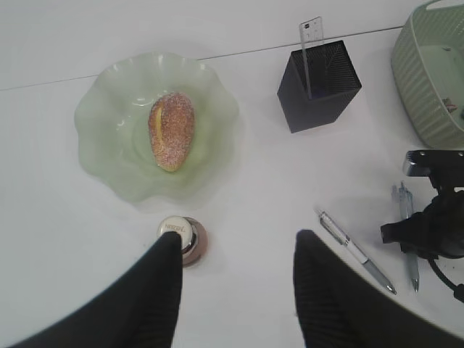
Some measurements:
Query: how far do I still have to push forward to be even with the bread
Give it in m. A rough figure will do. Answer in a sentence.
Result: The bread lies ahead of the gripper tips, along the gripper axis, by 0.36m.
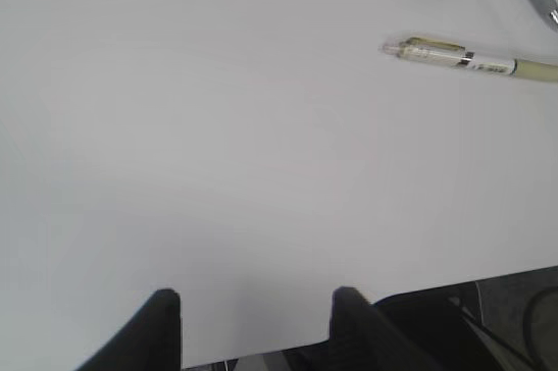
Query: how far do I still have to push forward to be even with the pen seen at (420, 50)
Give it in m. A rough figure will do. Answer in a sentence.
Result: The pen seen at (420, 50) lies ahead of the gripper tips, along the gripper axis, by 0.26m.
